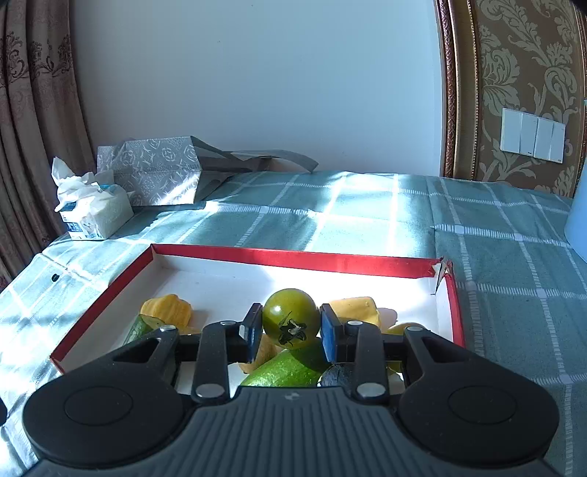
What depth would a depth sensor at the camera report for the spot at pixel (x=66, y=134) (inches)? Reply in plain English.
Depth: 29.4 inches.

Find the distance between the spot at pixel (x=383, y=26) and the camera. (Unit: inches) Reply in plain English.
16.4 inches, roughly.

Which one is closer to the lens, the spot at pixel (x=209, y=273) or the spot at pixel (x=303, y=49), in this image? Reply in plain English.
The spot at pixel (x=209, y=273) is the nearer one.

